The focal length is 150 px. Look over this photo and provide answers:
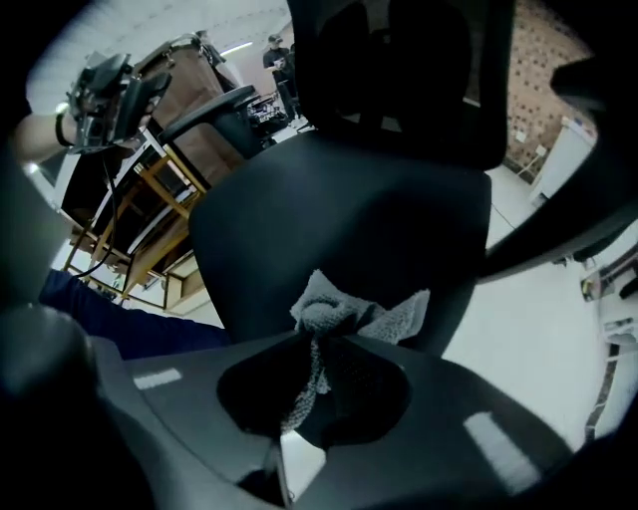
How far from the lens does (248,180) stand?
28.0cm

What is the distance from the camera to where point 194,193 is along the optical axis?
21.88 inches

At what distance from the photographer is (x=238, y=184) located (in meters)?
0.283

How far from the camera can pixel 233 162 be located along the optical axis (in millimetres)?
600

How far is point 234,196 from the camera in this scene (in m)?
0.264

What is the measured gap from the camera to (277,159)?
300 millimetres

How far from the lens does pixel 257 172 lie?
28.7cm

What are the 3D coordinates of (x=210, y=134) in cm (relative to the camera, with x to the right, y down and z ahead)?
(-46.4, -51.6, 45.6)

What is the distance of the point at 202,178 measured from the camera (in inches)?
21.29

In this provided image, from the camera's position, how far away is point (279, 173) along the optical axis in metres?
0.268

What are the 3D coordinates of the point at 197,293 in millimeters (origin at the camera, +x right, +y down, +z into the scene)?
(-622, 193, 638)
